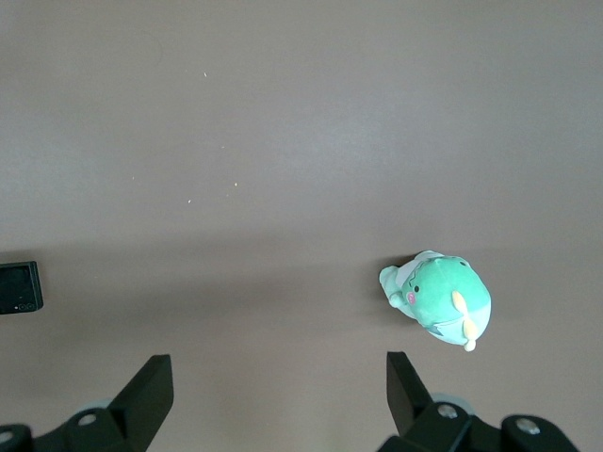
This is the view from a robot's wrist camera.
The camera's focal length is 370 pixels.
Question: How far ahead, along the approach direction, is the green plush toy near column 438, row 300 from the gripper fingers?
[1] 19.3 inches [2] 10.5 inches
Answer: [2]

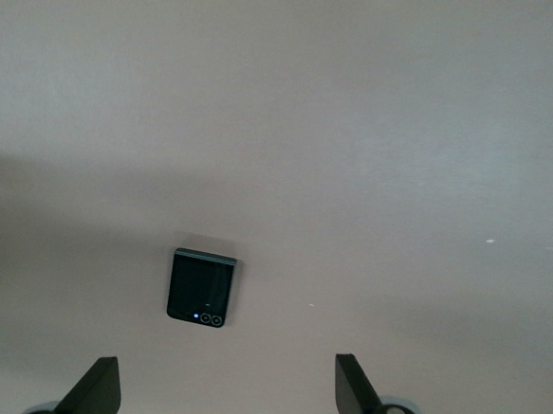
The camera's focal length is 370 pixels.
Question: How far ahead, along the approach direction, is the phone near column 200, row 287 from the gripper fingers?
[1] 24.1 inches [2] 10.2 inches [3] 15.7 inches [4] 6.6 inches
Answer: [2]

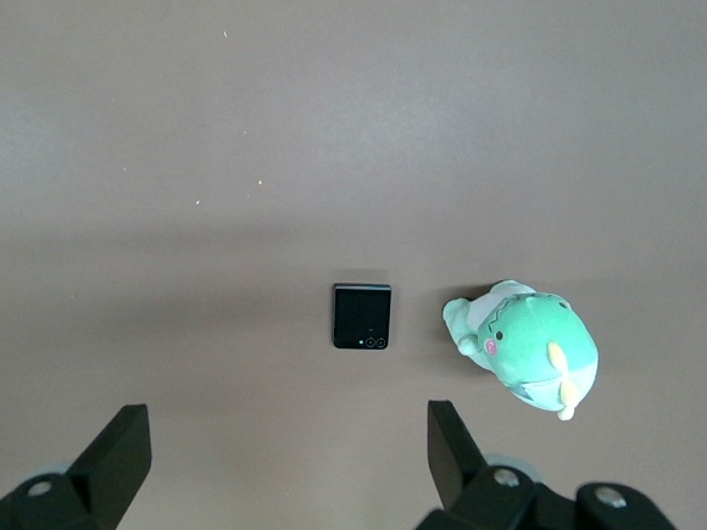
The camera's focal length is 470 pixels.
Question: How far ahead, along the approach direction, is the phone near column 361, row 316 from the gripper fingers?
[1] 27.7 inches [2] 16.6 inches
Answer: [2]

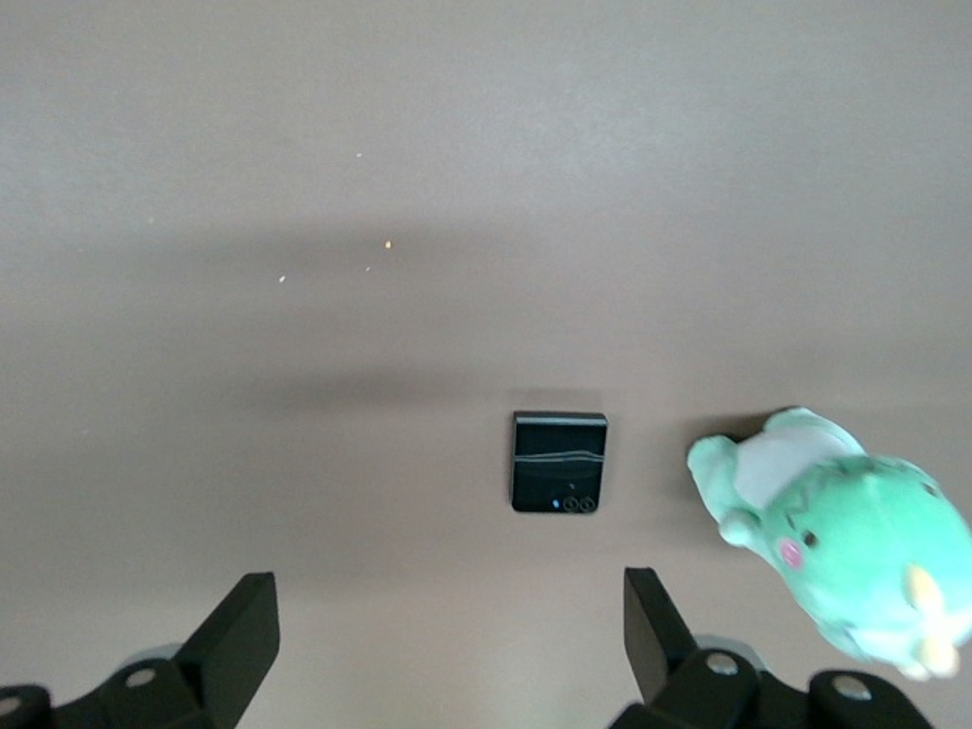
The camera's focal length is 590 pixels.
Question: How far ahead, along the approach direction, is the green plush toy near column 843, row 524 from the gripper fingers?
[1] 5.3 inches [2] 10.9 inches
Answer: [1]

